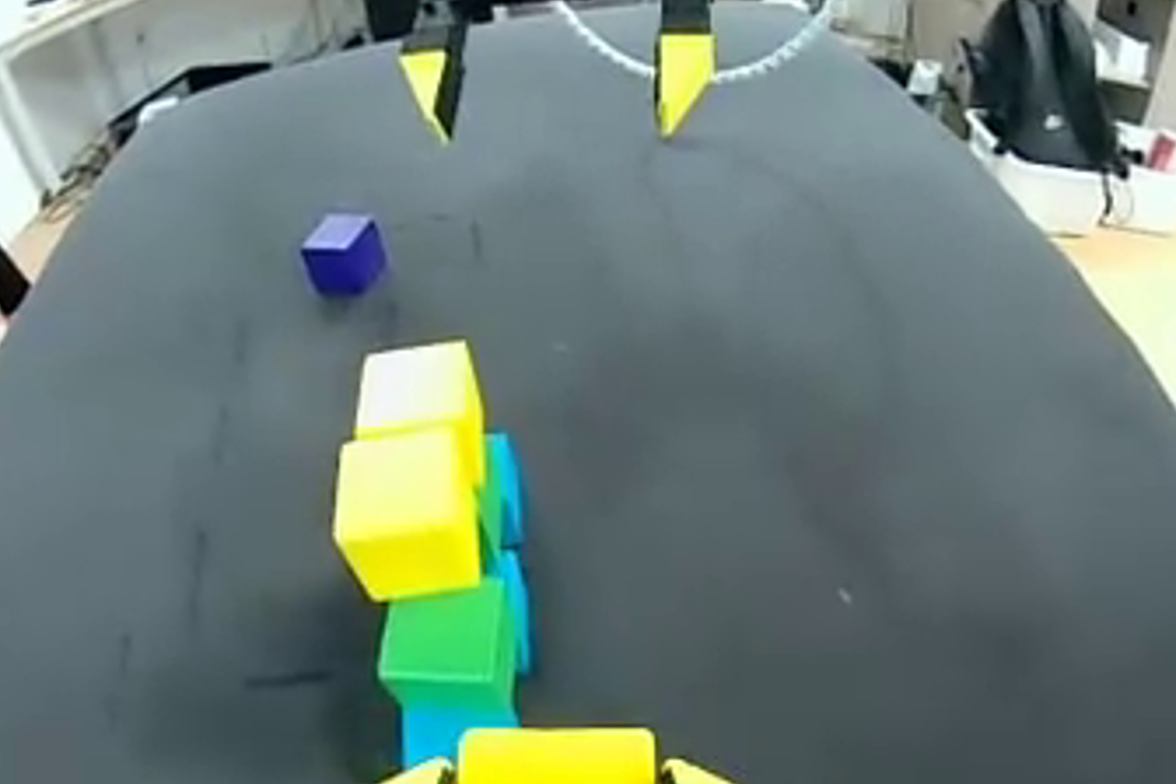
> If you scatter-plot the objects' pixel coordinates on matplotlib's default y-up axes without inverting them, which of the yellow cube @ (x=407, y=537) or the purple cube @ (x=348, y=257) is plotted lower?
the purple cube
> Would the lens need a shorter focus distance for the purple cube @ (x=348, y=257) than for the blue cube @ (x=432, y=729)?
no
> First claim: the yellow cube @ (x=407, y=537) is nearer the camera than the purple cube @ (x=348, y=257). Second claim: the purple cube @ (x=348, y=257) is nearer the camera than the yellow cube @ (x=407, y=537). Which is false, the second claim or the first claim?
the second claim
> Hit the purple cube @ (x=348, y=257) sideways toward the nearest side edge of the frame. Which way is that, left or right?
left
